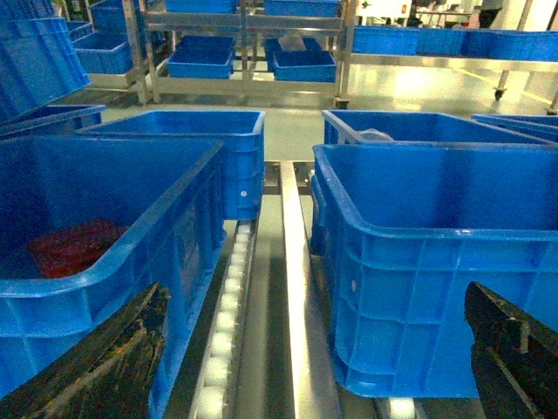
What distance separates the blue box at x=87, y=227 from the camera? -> 570 millimeters.
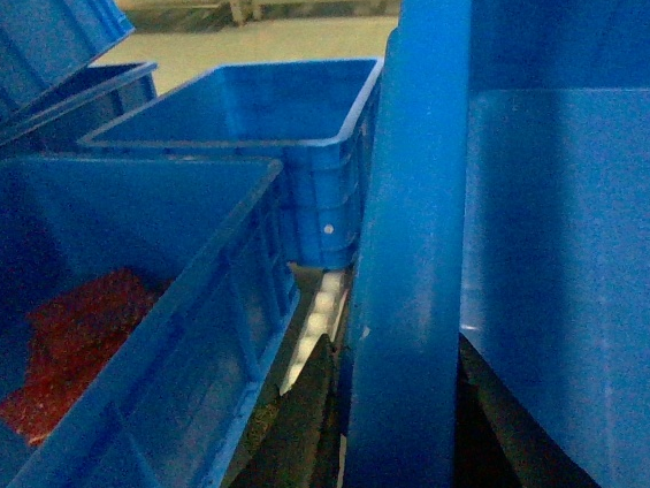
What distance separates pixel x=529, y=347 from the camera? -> 220 millimeters.
